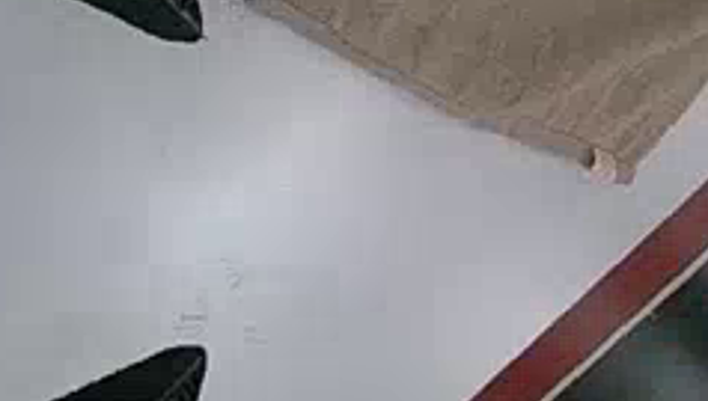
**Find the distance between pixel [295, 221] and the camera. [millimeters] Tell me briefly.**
Pixel [295, 221] has a depth from the camera of 357 millimetres.

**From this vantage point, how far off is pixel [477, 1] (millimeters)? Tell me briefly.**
In this image, the depth of pixel [477, 1] is roughly 293 millimetres.

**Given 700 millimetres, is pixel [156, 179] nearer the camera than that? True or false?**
true

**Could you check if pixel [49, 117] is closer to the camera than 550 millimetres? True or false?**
true

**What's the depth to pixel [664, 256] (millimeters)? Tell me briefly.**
The distance between the lens and pixel [664, 256] is 2561 millimetres.

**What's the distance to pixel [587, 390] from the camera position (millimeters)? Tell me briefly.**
In this image, the depth of pixel [587, 390] is roughly 3164 millimetres.

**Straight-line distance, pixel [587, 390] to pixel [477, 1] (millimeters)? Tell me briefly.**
A straight line from pixel [587, 390] to pixel [477, 1] would be 3265 millimetres long.

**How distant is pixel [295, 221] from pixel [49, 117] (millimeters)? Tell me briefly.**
Measured point to point, pixel [49, 117] and pixel [295, 221] are 130 millimetres apart.

